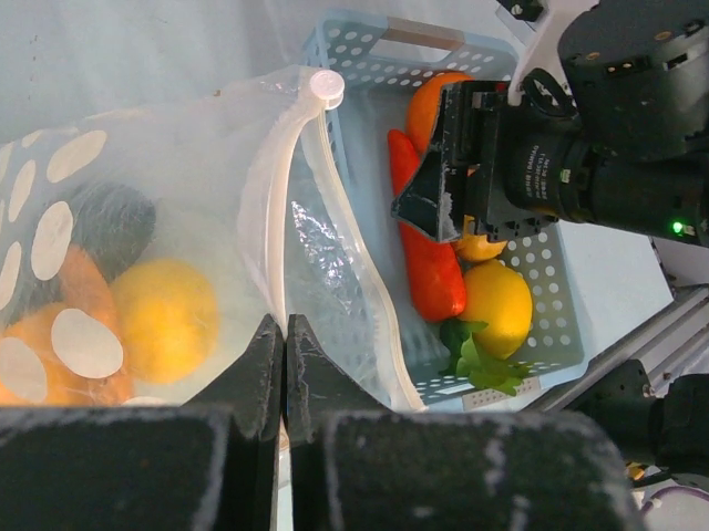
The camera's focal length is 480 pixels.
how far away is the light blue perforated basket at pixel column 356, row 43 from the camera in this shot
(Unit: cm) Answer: 37.0 cm from the camera.
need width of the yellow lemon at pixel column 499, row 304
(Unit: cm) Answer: roughly 7.2 cm
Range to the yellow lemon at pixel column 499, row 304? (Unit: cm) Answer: It's about 39.4 cm away.
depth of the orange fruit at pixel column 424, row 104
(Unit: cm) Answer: Close to 41.6 cm.
